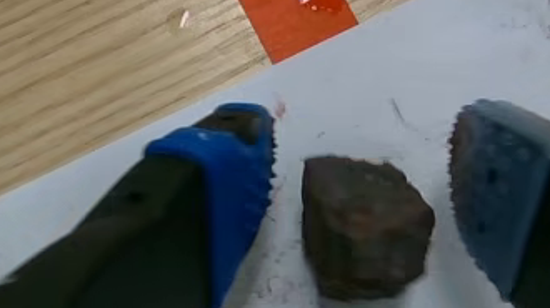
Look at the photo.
Please tell me the depth of the reddish-brown mineral at x=366, y=225 as seen from the camera.
a) 569 millimeters
b) 263 millimeters
c) 121 millimeters
d) 1233 millimeters
-> c
Edge to edge, how wide is the reddish-brown mineral at x=366, y=225?
a) 12 millimeters
b) 53 millimeters
c) 5 millimeters
d) 25 millimeters
-> d
